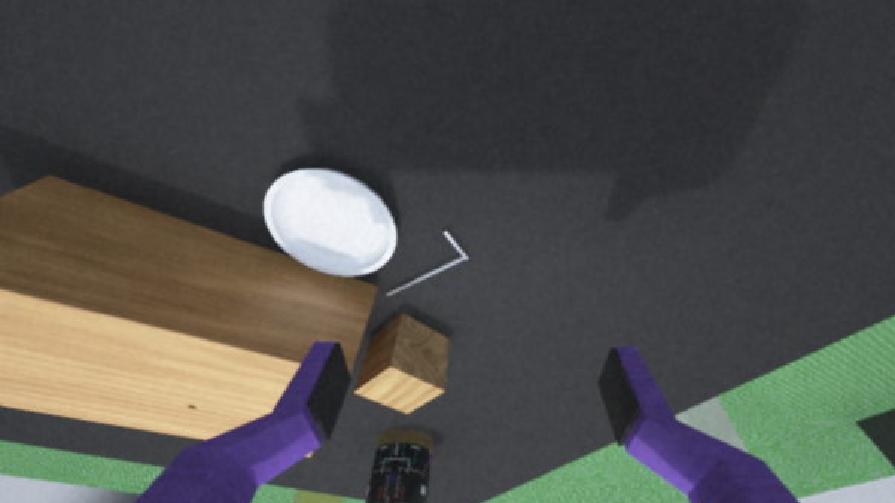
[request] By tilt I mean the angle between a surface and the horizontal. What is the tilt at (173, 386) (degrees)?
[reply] 0
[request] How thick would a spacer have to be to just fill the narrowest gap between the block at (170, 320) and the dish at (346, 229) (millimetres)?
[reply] 7
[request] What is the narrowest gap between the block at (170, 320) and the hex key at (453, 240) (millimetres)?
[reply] 6
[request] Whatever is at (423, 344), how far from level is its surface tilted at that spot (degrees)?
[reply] 90
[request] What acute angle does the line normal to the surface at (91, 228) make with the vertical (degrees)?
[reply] 90
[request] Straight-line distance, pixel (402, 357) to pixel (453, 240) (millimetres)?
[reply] 84
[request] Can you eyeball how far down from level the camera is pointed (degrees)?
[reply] 52
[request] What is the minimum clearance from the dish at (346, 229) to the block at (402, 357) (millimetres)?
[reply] 48
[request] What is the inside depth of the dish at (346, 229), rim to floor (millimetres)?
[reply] 8
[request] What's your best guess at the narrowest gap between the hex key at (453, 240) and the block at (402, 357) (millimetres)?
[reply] 20
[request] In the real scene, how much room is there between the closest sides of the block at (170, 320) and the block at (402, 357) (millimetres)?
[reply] 10
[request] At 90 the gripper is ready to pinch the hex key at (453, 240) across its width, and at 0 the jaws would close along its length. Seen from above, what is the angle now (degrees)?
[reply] 32
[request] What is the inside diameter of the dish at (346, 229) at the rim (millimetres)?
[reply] 60
